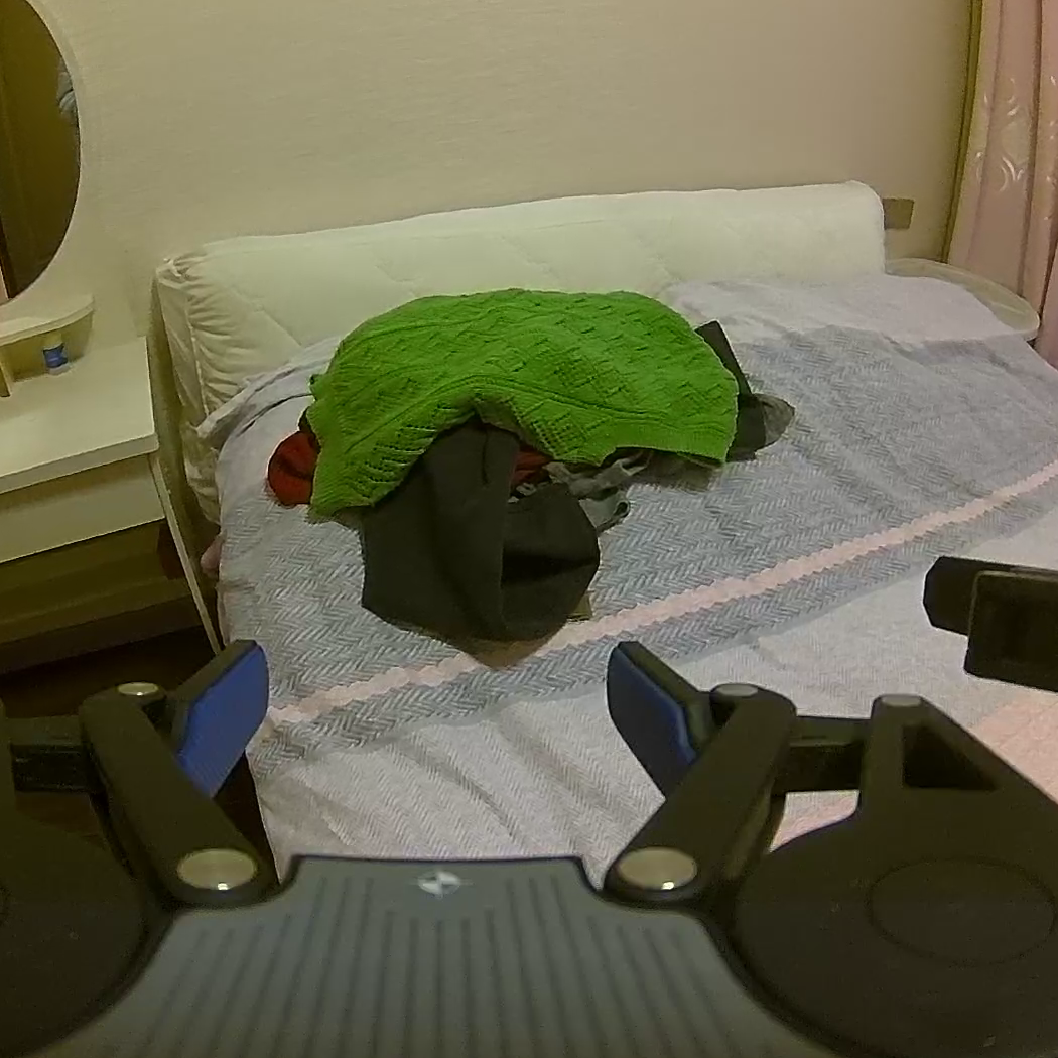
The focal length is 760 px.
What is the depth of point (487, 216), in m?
1.050
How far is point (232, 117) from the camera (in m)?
0.868
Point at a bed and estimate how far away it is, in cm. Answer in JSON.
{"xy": [955, 455], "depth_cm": 92.9}
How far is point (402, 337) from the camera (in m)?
0.767
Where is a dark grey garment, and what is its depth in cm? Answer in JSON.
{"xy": [481, 556], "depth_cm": 65.7}
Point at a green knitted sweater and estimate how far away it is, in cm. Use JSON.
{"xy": [522, 385], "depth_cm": 72.9}
